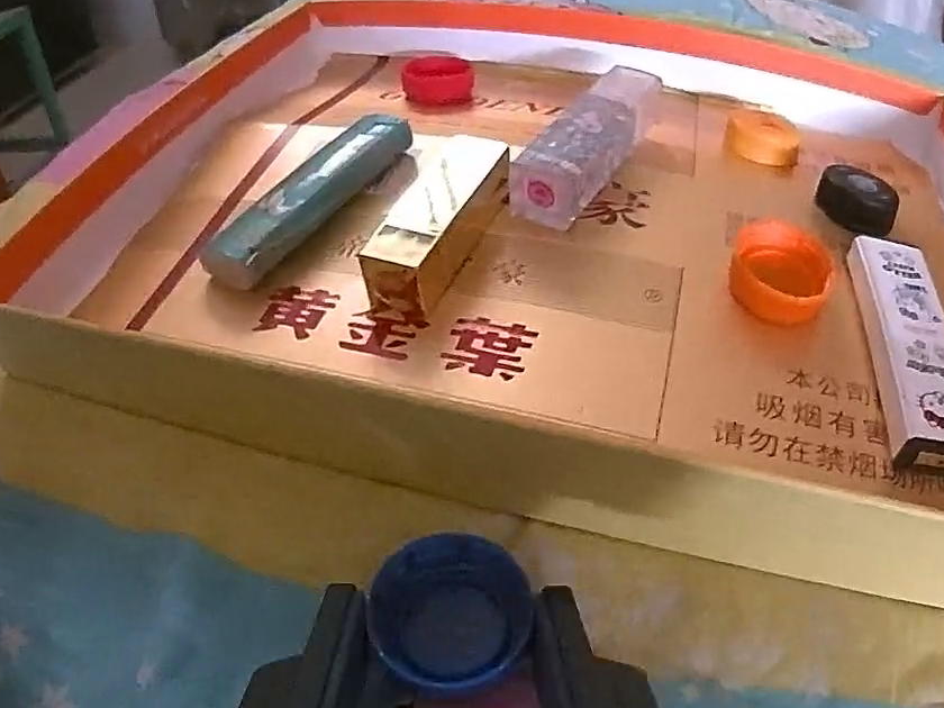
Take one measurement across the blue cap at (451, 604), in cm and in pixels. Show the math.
Physical span ≈ 3.0 cm
Opposite edges: (445, 532), (459, 696)
Apparent span = √((459 - 445)² + (696 - 532)²) = 165 px
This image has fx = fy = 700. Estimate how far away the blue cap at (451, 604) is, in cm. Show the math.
Distance from the camera = focal length × physical span / apparent span = 700 × 3.0 / 165 = 12.7 cm
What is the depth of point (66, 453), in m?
0.161
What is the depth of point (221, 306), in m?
0.191
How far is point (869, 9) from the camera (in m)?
0.958
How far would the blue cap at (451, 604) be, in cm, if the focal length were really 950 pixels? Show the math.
Distance from the camera = focal length × physical span / apparent span = 950 × 3.0 / 165 = 17.3 cm
